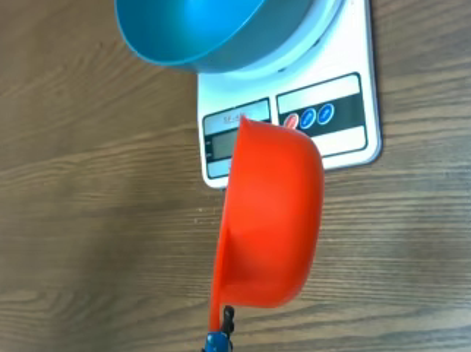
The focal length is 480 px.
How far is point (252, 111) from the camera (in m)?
0.382
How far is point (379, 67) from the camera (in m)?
0.344
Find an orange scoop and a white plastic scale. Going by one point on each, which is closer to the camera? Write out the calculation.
Orange scoop: at (271, 215), depth ≈ 14.1 cm
White plastic scale: at (304, 89), depth ≈ 35.4 cm
Compare the depths: 14.1 < 35.4
Closer: orange scoop
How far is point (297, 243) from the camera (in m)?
0.144
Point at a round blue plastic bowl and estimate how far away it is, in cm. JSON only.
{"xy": [209, 9], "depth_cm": 39.9}
